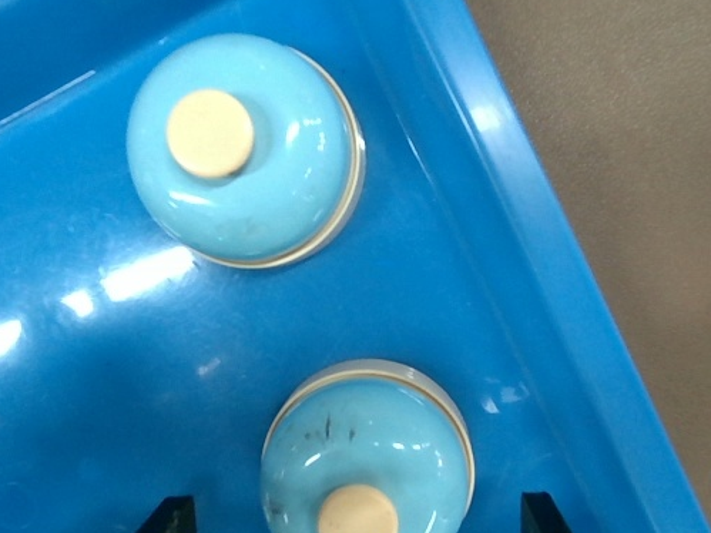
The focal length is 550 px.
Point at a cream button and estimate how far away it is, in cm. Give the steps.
Pixel: (210, 126)
Edge pixels: (210, 89), (210, 177)
Size in pixels = 177 - 89 = 88 px
Real size ≈ 2.0 cm
Distance from the camera = focal length * real size / size in pixels = 550 * 2.0 / 88 = 12.5 cm
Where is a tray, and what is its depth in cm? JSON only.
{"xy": [117, 371], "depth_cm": 17.6}
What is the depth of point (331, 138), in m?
0.14
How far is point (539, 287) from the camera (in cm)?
14.1
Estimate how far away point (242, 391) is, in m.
0.18
